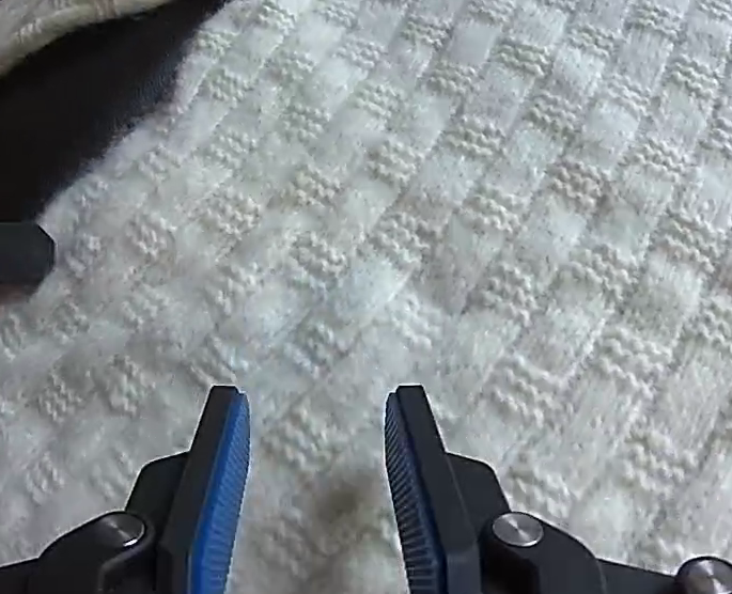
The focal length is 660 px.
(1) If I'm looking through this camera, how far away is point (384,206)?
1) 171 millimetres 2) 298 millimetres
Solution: 1) 171 millimetres
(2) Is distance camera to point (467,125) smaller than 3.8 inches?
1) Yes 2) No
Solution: 2) No
